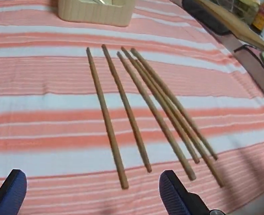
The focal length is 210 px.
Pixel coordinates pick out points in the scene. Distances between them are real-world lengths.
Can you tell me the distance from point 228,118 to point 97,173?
0.248 m

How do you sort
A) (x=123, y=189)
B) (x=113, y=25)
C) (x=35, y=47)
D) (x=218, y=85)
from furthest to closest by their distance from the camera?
(x=113, y=25) > (x=218, y=85) > (x=35, y=47) > (x=123, y=189)

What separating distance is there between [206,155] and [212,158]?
1.4cm

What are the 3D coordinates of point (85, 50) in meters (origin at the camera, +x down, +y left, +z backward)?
(-0.095, 0.073, -0.325)

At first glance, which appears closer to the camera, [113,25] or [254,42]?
[113,25]

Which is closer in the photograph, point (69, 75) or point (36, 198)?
point (36, 198)

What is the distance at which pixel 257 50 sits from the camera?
50.4 centimetres

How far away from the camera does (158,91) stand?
306 mm

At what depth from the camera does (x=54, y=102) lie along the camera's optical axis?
231 millimetres

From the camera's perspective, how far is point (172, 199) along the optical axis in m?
0.097

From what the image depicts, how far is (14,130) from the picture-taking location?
0.187 metres

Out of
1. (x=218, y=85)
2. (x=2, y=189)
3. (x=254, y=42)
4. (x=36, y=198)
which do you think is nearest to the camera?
(x=2, y=189)

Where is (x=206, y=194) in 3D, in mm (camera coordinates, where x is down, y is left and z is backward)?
(96, -90, -213)

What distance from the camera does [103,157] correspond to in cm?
20.3

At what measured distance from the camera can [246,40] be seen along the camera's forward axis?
514 mm

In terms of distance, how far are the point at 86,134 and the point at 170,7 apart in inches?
24.55

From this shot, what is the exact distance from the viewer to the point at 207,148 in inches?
10.39

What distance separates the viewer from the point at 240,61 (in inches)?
19.86

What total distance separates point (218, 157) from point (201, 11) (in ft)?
1.788

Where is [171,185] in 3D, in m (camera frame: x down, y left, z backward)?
(0.040, -0.022, -0.101)

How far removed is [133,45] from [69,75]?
0.162 metres

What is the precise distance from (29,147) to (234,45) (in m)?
0.564
